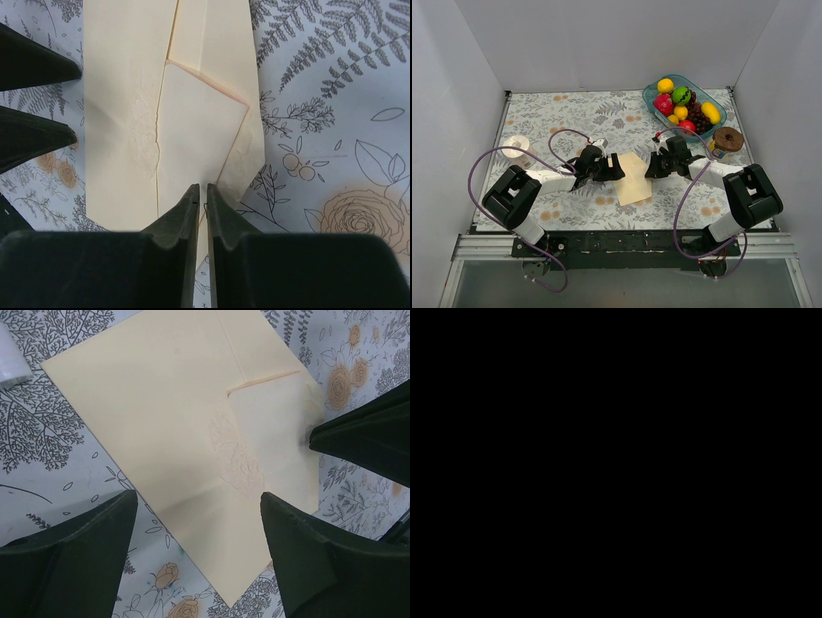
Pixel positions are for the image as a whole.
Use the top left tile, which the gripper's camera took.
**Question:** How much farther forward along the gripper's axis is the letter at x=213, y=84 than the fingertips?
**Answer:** about 4.9cm

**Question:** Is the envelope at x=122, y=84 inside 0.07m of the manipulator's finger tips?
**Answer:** no

